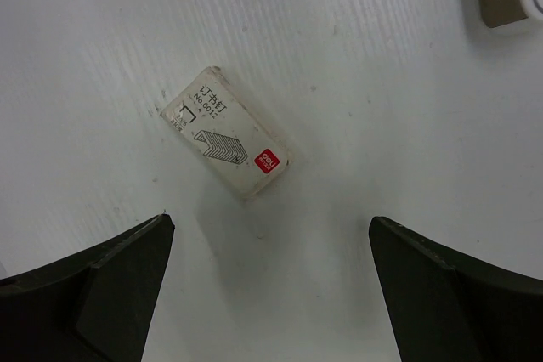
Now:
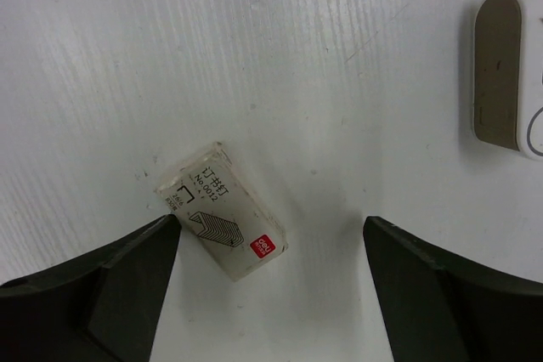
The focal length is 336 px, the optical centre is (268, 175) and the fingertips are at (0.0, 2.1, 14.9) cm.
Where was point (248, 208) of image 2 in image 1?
[247, 123]
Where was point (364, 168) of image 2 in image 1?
[366, 78]
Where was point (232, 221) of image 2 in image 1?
[234, 137]
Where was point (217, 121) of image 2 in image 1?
[212, 48]
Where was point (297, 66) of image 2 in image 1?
out of view
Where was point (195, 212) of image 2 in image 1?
[199, 131]
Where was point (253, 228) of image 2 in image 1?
[255, 142]
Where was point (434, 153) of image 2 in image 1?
[440, 51]
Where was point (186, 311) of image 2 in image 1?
[210, 243]
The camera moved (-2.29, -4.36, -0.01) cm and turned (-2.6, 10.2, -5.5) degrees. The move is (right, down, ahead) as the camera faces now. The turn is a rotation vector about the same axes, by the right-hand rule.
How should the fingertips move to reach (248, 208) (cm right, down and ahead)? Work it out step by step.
Same point in image 1: (247, 123)
Lens distortion: small
With the camera's turn undone = (247, 123) rotated by (2.6, -10.2, 5.5) degrees = (191, 101)
Shift in y = 101 - 208 = -107 px
Pixels from centre = 101 - 175 = -74 px
Depth = (focal length · move down - pixels from centre · move ahead) / shift = (336 · (-4.36) - (-74) · (-0.01)) / (-107) = (-1464.96 - 0.74) / (-107) = -1465.7 / (-107) = 13.7 cm
Right of the camera = (x - centre x) · depth / focal length = (248 - 268) · 13.7 / 336 = -0.8 cm
Down from the camera = (y - centre y) · depth / focal length = (208 - 175) · 13.7 / 336 = 1.3 cm
Offset = (right, down, depth) - fingertips = (-0.8, 1.3, 13.7) - (0.0, 2.1, 14.9) = (-0.8, -0.8, -1.2) cm
If I closed now, would that point be between the fingertips? maybe
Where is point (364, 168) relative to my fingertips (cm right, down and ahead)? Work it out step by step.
Same point in image 1: (366, 78)
Lens distortion: small
With the camera's turn undone = (366, 78) rotated by (2.6, -10.2, 5.5) degrees = (314, 72)
Shift in y = 72 - 168 = -96 px
Pixels from centre = 72 - 175 = -103 px
Depth = (focal length · move down - pixels from centre · move ahead) / shift = (336 · (-4.36) - (-103) · (-0.01)) / (-96) = (-1464.96 - 1.03) / (-96) = -1465.99 / (-96) = 15.3 cm
Right of the camera = (x - centre x) · depth / focal length = (364 - 268) · 15.3 / 336 = 4.4 cm
Down from the camera = (y - centre y) · depth / focal length = (168 - 175) · 15.3 / 336 = -0.3 cm
Offset = (right, down, depth) - fingertips = (4.4, -0.3, 15.3) - (0.0, 2.1, 14.9) = (4.4, -2.4, 0.4) cm
If I closed now, would that point be between the fingertips? no
